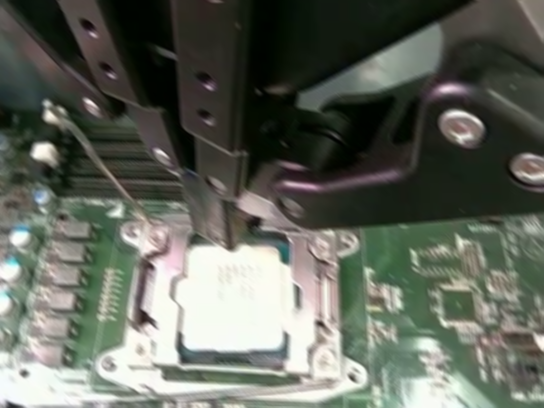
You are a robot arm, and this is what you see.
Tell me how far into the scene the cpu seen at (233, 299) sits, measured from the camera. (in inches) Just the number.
7.8
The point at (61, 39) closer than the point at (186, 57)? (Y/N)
N
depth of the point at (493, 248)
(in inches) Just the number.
8.9
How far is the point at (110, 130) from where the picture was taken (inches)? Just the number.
9.4
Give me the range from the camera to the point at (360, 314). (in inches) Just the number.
8.2
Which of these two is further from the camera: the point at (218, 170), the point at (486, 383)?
point at (486, 383)
